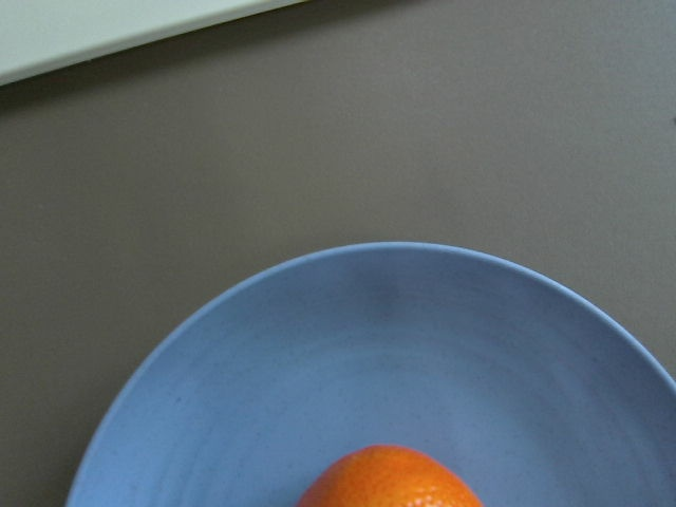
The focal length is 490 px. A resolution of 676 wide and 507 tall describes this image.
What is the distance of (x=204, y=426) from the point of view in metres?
0.181

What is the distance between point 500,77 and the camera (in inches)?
8.56

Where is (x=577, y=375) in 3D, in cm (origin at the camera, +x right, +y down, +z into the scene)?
(8.7, 4.5, 17.8)

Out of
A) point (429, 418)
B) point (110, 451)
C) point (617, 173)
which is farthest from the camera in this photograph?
point (617, 173)

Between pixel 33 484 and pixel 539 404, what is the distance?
7.68 inches

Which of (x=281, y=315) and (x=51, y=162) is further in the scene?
(x=51, y=162)

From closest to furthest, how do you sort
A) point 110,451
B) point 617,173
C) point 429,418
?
point 110,451 → point 429,418 → point 617,173

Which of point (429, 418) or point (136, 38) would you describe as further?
point (136, 38)

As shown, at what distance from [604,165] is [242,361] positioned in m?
0.172

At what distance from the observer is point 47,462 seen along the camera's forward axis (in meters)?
0.188

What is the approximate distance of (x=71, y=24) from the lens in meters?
0.220

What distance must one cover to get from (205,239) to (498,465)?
0.474 feet

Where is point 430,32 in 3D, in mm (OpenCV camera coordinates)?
(41, -99, 220)

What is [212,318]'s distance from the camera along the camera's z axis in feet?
0.573

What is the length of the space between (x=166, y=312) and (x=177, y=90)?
0.097 meters

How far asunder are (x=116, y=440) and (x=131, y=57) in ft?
0.529

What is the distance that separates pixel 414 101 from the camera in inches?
8.45

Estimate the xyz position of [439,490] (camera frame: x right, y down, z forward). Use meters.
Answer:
(0.032, 0.075, 0.154)

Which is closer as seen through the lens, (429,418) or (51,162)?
(429,418)

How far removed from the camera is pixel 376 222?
205 millimetres

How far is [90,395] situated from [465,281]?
0.499 ft

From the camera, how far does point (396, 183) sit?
20.8cm

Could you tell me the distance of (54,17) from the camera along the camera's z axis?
0.723 ft
